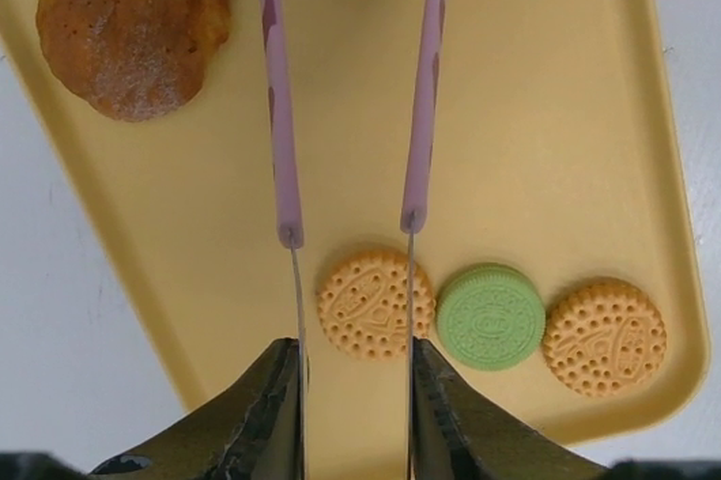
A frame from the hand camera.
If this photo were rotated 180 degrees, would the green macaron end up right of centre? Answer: no
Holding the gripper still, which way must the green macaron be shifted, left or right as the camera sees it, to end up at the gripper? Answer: left
